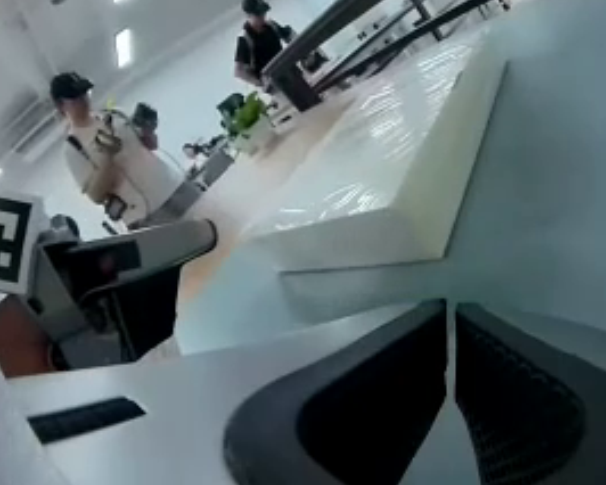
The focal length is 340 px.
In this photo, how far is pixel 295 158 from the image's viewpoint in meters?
0.886

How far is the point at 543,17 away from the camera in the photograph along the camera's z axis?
364 mm

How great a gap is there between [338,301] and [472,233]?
133 mm

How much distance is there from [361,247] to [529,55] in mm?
325

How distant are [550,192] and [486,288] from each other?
78 millimetres

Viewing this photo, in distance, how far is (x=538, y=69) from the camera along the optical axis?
0.283 metres

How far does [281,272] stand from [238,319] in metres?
0.080

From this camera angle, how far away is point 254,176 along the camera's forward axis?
3.610 feet

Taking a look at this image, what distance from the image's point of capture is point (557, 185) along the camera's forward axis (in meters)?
0.182

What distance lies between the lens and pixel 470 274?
0.207m

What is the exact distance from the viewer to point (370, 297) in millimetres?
278

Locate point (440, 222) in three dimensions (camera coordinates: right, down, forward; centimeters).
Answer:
(9.8, -1.2, 24.2)

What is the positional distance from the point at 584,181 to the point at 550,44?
0.895 feet

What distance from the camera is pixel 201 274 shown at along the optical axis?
0.736 m

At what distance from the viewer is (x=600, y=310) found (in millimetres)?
124

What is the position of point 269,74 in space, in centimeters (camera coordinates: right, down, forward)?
(-21.2, -82.0, 167.6)

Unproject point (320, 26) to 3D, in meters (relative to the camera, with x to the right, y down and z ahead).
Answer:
(0.011, -0.791, 1.157)
